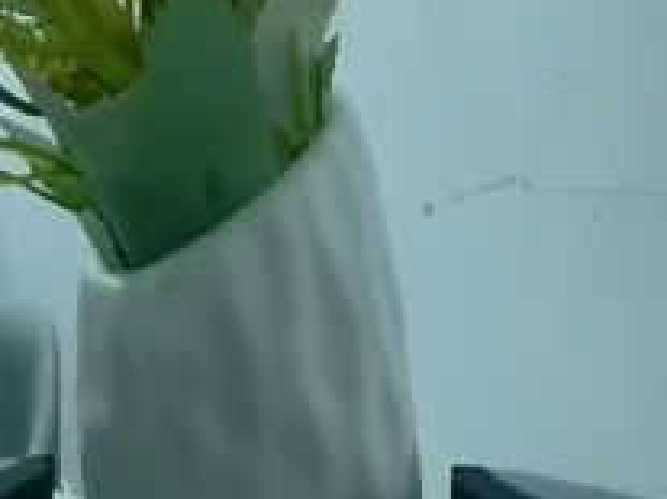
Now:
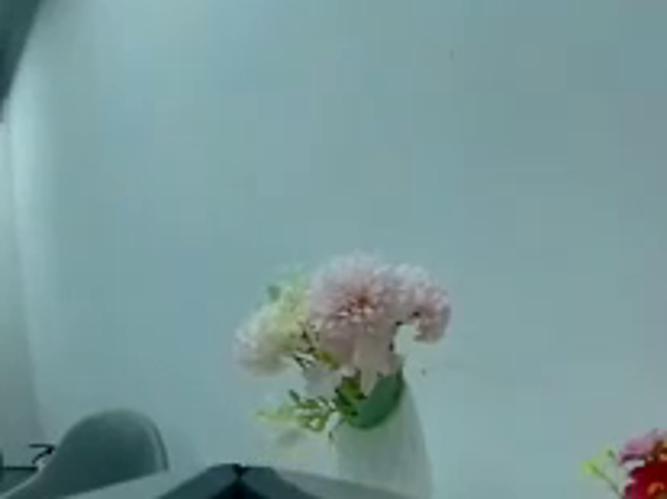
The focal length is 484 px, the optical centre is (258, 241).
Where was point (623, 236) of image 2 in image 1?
out of view
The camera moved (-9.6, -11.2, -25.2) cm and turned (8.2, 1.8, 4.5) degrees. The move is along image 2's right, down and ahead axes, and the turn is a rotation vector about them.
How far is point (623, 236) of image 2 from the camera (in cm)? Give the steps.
In image 1: out of view, so can't triangulate
Depth ≈ 28.1 cm
